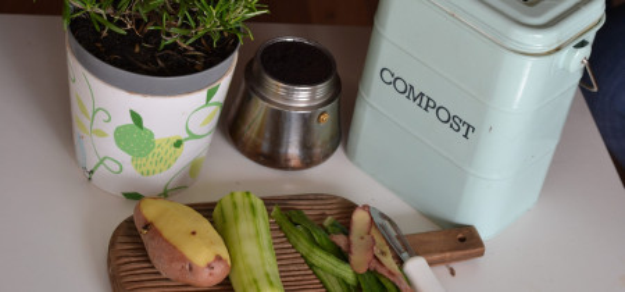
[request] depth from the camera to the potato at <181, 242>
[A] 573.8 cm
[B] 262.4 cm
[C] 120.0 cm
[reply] C
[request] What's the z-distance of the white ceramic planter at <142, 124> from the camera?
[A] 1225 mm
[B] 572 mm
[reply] A
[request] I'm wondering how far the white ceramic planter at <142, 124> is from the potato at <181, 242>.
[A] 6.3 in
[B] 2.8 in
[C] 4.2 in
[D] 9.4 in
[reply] C
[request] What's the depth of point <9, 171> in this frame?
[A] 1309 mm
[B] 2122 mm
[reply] A
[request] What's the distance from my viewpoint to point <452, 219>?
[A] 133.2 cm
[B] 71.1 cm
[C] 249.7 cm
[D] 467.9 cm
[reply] A
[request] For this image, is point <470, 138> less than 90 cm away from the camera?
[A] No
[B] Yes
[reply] A
